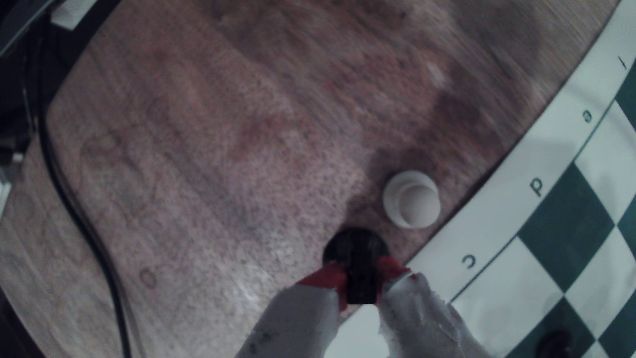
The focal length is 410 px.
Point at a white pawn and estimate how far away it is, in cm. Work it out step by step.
Position in the image: (411, 201)
Endpoints: (408, 170), (413, 228)
Span in the image = √((413 - 408)² + (228 - 170)²) = 58 px
Real span ≈ 1.9 cm
Depth = focal length × real span / span in the image = 410 × 1.9 / 58 = 13.4 cm
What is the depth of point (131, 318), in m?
0.148
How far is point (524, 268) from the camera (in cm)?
13.4
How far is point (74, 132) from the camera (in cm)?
14.5
